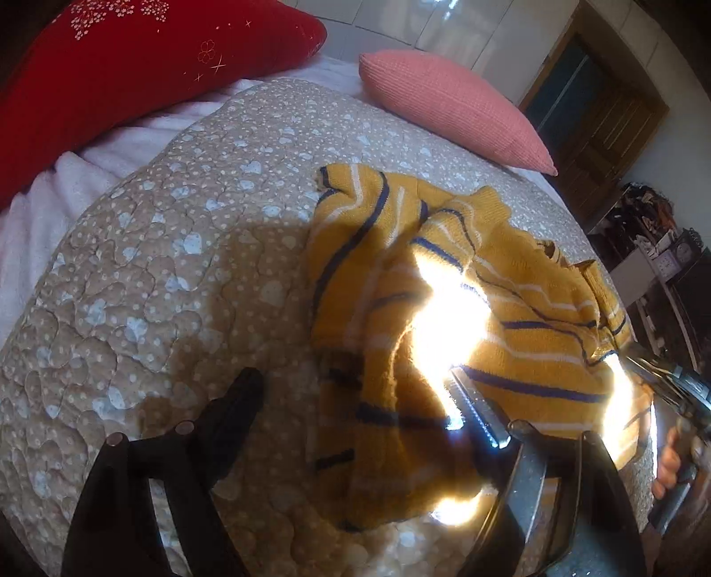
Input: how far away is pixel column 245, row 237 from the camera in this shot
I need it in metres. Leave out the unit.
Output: 0.149
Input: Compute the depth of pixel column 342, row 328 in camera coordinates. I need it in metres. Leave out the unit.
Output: 0.112
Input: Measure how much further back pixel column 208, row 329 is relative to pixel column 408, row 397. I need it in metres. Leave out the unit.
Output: 0.020
